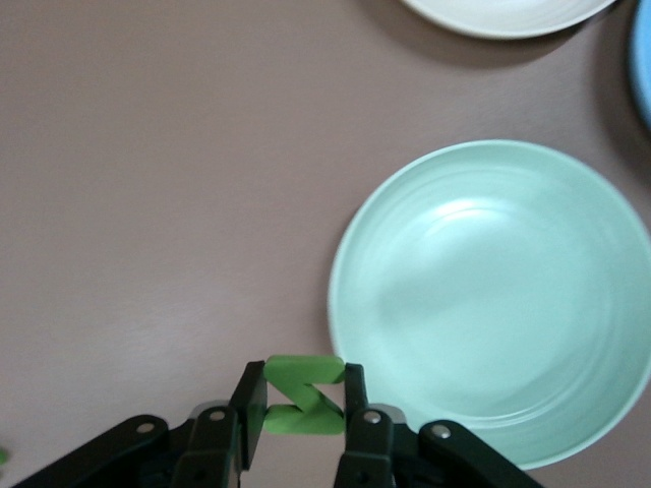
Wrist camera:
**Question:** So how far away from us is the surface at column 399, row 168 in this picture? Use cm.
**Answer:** The camera is 26.6 centimeters from the surface at column 399, row 168.

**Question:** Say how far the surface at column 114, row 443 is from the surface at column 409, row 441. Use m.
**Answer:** Just about 0.080 meters.

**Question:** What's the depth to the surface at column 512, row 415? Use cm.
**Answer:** 25.1 centimeters, roughly.

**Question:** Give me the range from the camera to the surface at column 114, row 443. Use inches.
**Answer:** Depth: 4.0 inches.

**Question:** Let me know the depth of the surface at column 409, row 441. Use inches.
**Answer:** It's about 4.5 inches away.

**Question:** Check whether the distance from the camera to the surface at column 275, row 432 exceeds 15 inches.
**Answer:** no

